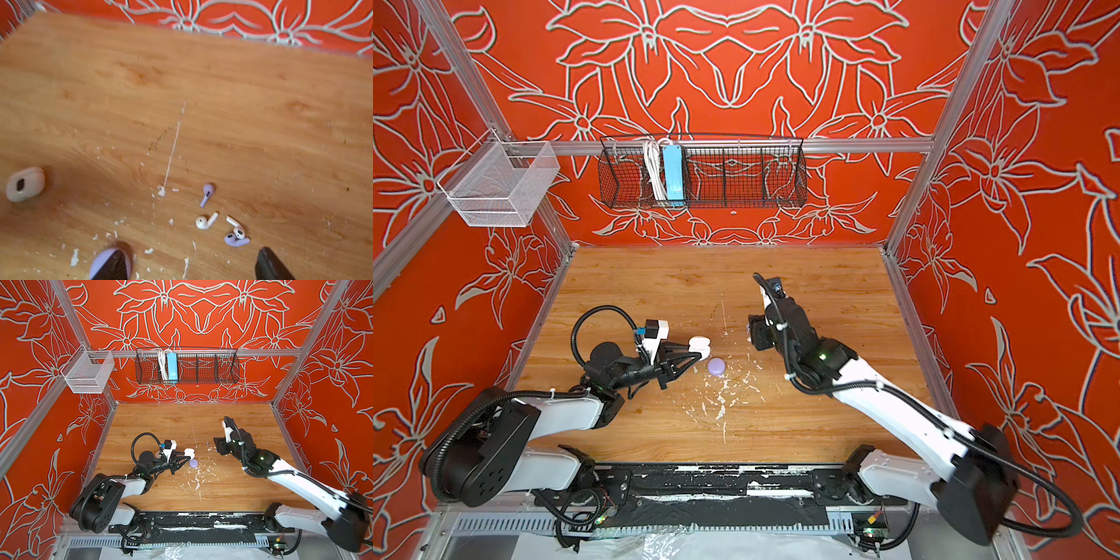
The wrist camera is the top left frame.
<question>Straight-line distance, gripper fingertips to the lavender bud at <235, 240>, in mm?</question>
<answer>219 millimeters away.</answer>
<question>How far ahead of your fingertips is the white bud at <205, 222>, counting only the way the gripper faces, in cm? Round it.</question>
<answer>16 centimeters along the approach axis.</answer>
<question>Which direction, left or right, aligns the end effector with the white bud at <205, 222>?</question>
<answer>From what I can see, right.</answer>
